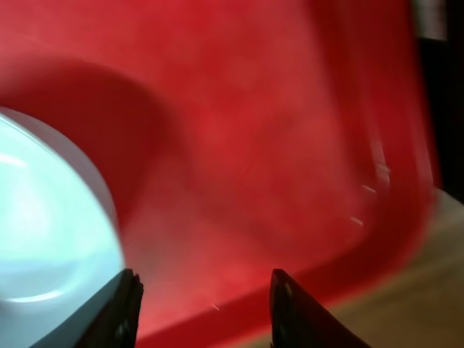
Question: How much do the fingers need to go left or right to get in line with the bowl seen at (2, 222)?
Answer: 8.5 centimetres left.

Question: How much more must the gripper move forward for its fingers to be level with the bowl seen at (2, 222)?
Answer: 3.8 centimetres.

